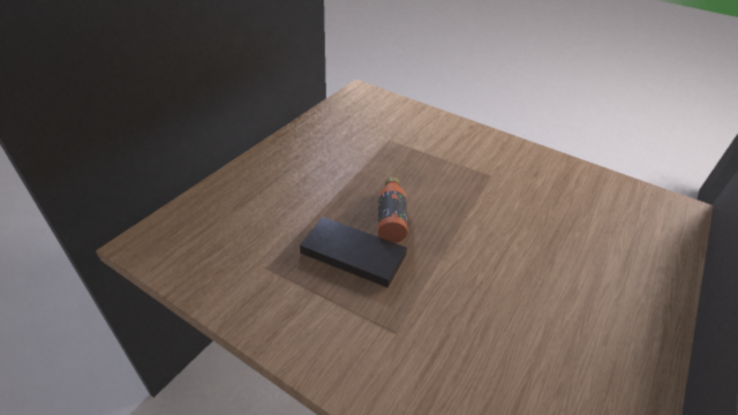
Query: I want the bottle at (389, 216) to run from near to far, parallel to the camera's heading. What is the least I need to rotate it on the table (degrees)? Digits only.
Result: 0
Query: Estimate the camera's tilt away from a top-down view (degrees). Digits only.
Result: 47
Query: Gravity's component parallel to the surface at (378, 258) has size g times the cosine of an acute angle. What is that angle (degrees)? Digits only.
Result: 90
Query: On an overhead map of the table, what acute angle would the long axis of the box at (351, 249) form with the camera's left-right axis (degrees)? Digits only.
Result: 25
